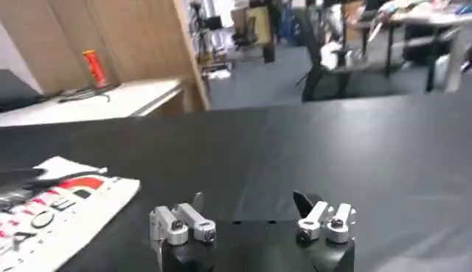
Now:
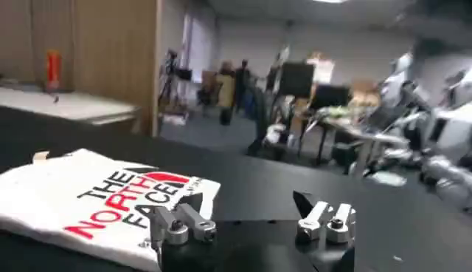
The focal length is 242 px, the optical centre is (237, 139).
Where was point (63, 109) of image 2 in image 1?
[118, 106]
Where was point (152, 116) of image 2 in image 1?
[196, 81]
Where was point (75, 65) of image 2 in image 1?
[112, 57]
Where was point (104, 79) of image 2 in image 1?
[142, 61]
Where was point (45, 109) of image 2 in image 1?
[102, 111]
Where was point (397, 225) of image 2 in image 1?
out of view
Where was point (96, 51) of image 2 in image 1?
[124, 35]
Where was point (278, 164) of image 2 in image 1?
[361, 101]
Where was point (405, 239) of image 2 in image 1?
out of view
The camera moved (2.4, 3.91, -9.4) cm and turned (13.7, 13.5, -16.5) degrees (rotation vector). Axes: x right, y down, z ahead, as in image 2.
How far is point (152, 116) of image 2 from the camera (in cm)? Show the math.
In image 1: (196, 81)
Lens distortion: small
Corrected for the turn = (196, 81) rotated by (-13.7, -13.5, 16.5) degrees = (148, 120)
Parallax in x = 148 - 152 = -4 px, too small to triangulate
Depth: about 124.9 cm
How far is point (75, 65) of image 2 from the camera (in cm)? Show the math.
In image 1: (112, 57)
Lens distortion: small
Corrected for the turn = (112, 57) rotated by (-13.7, -13.5, 16.5) degrees = (66, 68)
Parallax in x = 66 - 75 = -9 px, too small to triangulate
Depth: about 154.7 cm
